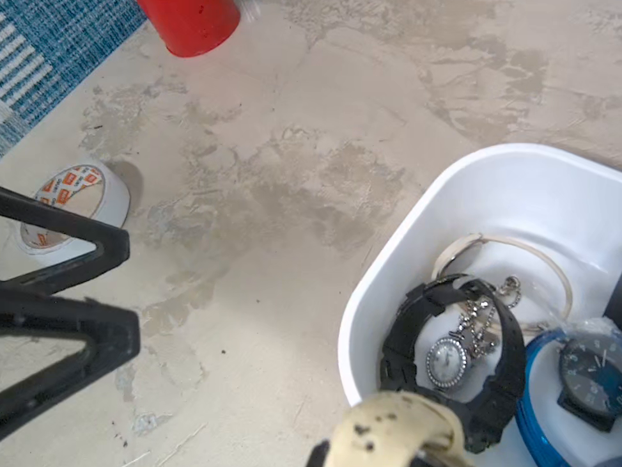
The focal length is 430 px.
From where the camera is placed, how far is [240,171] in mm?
382

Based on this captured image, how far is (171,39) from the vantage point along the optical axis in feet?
1.590

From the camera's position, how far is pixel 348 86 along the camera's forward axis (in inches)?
15.43

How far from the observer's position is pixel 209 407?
28.7 centimetres

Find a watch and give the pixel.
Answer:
[380,442]

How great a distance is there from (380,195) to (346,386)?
16.1cm

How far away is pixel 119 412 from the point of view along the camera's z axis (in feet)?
1.007

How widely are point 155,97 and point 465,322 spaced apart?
390 mm

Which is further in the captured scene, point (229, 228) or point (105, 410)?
point (229, 228)

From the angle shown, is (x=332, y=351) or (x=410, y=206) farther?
(x=410, y=206)

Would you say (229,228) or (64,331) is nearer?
(64,331)

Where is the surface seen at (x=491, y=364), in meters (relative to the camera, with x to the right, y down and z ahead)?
(0.105, 0.070, 0.238)

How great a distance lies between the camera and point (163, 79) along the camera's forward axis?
1.602ft

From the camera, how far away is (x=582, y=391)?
0.210 metres

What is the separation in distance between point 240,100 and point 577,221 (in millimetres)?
317

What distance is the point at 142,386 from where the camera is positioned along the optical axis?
1.019 feet

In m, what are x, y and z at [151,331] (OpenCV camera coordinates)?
(-0.114, 0.067, 0.330)

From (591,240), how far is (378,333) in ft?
0.441

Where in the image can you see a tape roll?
[80,204]
